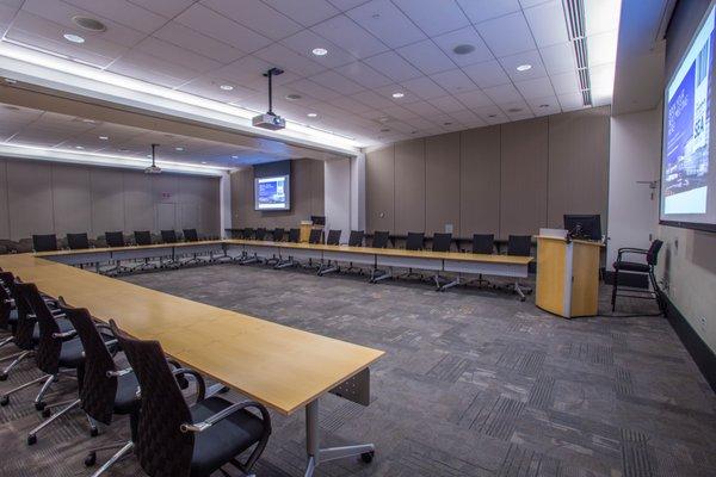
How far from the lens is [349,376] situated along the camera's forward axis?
164 cm

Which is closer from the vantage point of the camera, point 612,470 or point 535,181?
point 612,470

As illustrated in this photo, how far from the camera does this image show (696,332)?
10.8 ft

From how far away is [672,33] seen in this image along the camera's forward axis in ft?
11.3

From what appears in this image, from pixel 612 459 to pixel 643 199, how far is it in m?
5.90

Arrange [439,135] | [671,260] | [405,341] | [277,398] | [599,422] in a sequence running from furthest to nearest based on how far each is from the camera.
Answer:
[439,135] → [671,260] → [405,341] → [599,422] → [277,398]

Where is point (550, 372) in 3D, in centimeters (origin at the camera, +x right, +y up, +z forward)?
(166, -116, 310)

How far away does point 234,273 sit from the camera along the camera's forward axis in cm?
840

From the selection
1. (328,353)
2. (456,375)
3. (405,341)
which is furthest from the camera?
(405,341)

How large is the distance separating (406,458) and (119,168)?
43.6 ft

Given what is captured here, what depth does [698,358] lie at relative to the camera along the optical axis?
3.12m

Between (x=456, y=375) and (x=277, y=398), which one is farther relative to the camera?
(x=456, y=375)

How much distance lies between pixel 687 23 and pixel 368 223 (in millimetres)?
8267

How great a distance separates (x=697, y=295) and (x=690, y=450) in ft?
6.31

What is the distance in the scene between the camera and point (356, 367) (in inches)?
67.4

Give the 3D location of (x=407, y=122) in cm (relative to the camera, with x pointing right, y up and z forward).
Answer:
(105, 247, 764)

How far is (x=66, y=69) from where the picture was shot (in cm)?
479

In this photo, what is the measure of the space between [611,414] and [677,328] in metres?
2.38

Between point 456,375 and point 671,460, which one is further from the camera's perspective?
point 456,375

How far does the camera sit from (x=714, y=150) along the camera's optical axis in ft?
7.08

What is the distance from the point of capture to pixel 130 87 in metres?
5.43

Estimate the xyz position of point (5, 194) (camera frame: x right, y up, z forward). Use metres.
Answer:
(-9.72, 1.20, 9.91)

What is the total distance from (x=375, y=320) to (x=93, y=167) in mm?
11505
